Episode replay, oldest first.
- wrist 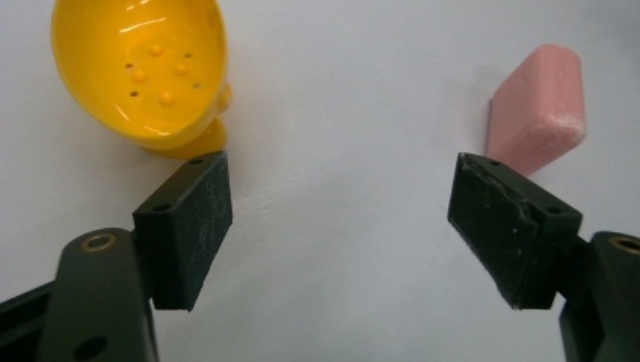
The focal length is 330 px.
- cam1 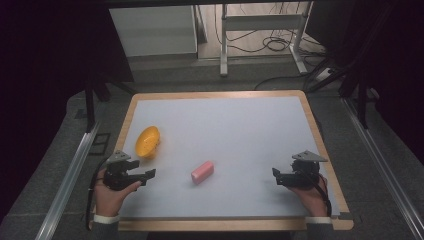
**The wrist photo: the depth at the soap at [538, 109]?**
181mm

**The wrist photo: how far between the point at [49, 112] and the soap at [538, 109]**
270mm

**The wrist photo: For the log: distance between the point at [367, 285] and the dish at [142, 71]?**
165mm

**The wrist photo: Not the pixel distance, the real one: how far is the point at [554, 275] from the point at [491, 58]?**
252mm

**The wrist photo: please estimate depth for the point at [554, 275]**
74mm

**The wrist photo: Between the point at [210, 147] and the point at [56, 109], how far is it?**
89mm

